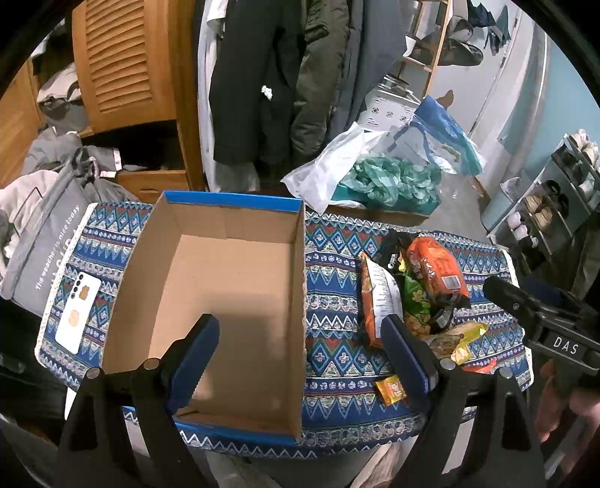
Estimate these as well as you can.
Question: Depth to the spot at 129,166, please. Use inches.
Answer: 28.1

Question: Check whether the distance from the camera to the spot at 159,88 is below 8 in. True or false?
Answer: false

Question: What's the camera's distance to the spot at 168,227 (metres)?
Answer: 0.344

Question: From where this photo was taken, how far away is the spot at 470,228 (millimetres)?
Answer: 1111

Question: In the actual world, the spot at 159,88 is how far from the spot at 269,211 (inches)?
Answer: 21.1

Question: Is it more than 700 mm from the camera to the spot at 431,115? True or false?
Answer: false

